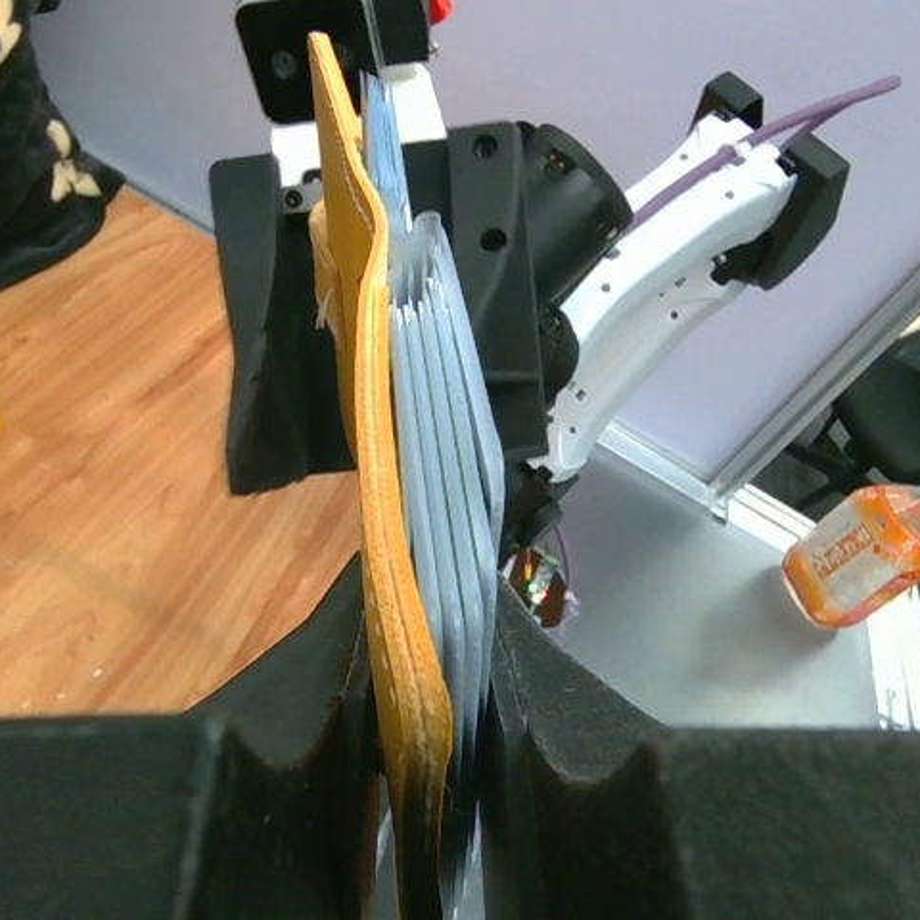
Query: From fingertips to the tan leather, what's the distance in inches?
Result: 2.2
